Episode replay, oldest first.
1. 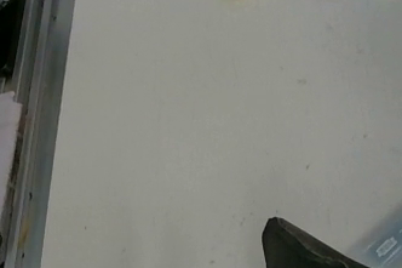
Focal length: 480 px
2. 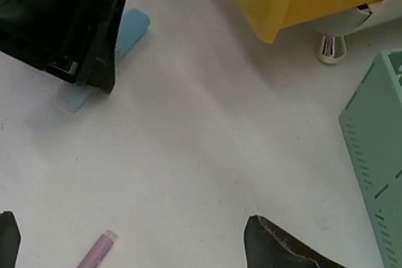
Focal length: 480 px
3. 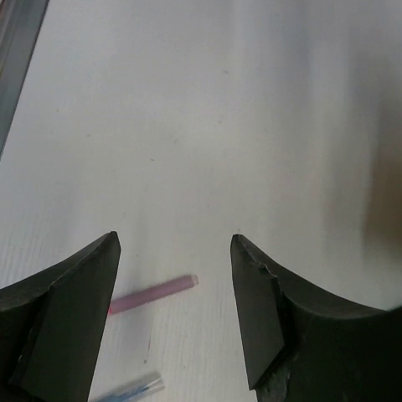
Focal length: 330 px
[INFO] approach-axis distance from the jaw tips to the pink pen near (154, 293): 4.1 centimeters
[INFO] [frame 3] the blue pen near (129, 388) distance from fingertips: 18.3 centimeters
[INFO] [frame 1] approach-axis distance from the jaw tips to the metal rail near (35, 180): 17.5 centimeters
